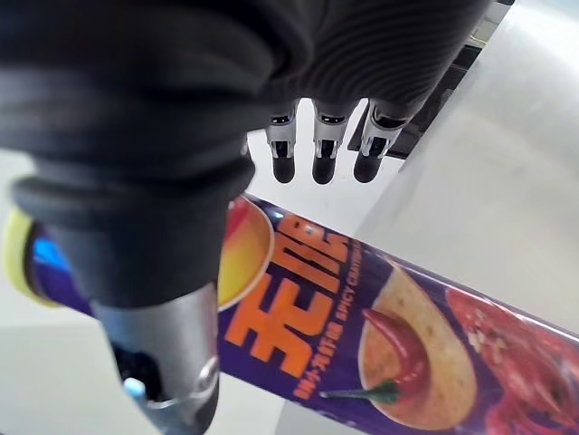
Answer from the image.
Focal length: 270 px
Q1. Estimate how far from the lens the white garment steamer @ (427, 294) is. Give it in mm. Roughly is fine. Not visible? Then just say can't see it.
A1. can't see it

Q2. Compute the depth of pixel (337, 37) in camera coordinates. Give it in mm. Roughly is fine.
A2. About 63 millimeters.

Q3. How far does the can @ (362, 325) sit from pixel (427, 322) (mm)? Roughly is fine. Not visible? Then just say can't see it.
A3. About 25 millimeters.

